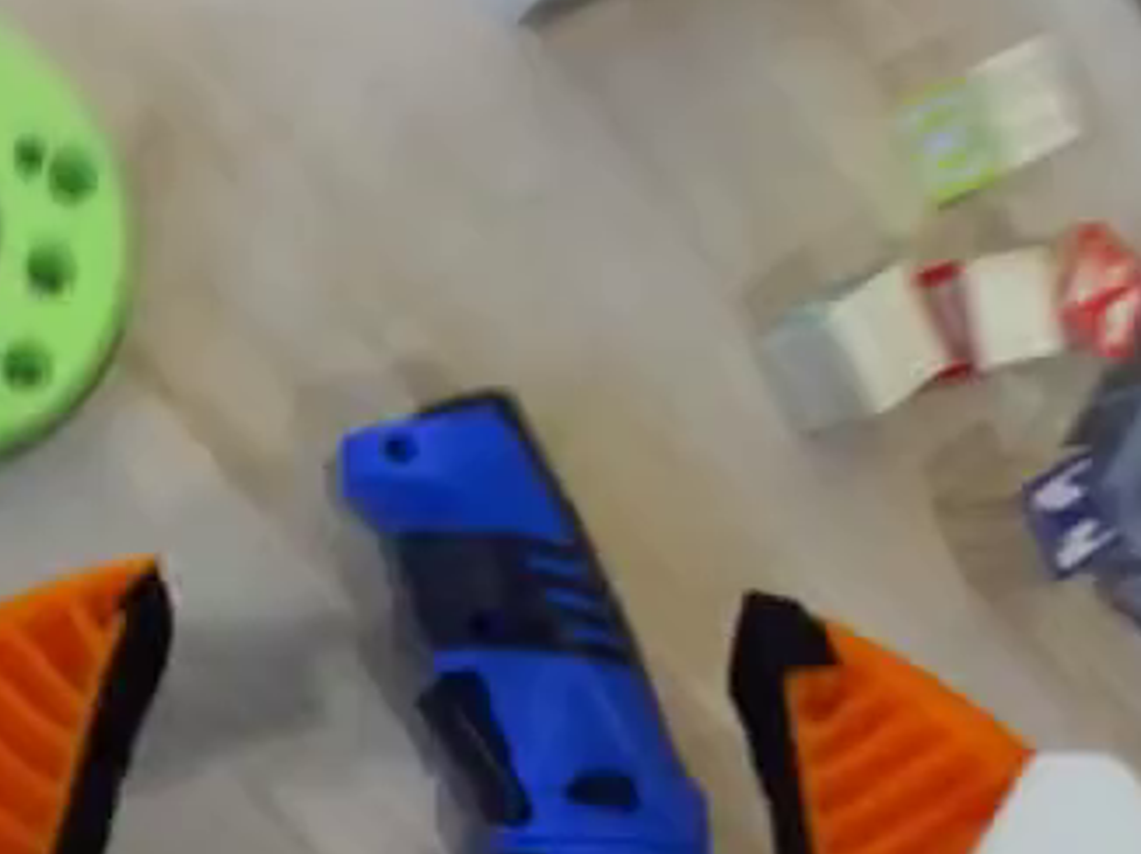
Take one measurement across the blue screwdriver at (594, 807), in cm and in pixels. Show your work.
Real size ≈ 4.3 cm
Edges: (484, 848), (688, 774)
Apparent size = √((688 − 484)² + (848 − 774)²) = 217 px
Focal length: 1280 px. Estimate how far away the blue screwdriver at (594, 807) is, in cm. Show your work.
Distance from the camera = focal length × real size ÷ apparent size = 1280 × 4.3 ÷ 217 = 25.4 cm
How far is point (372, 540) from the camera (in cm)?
29.3
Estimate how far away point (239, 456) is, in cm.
28.1
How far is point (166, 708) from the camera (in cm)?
27.3
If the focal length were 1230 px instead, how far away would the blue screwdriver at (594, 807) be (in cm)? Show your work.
Distance from the camera = focal length × real size ÷ apparent size = 1230 × 4.3 ÷ 217 = 24.4 cm
